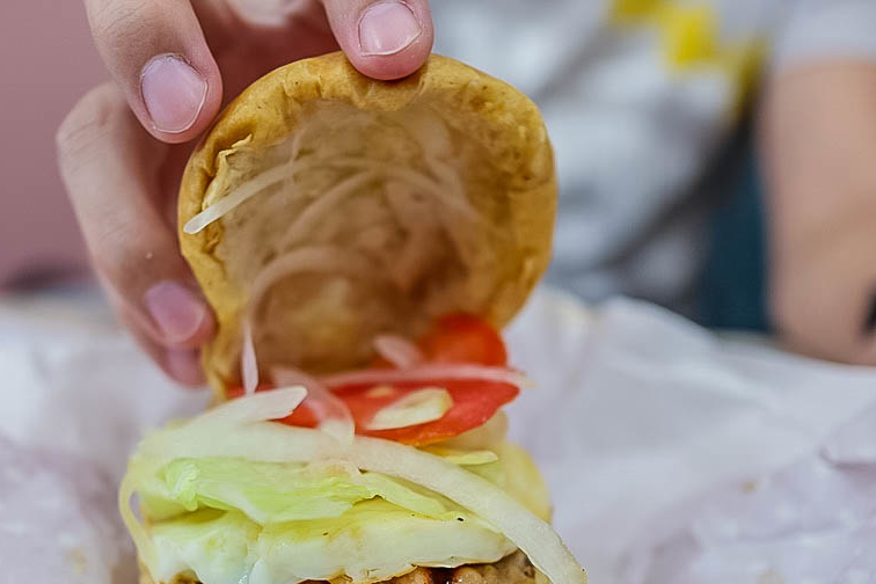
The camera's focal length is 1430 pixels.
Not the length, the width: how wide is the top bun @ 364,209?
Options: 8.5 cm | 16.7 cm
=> 8.5 cm
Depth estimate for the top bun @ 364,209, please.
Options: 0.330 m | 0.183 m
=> 0.330 m
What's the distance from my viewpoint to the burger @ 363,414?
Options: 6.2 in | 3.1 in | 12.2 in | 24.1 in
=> 12.2 in
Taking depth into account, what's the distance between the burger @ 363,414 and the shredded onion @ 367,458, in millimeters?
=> 21 mm.
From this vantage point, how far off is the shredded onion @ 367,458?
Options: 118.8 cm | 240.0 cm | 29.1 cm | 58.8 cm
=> 29.1 cm
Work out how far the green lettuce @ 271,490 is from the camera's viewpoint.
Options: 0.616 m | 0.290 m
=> 0.290 m
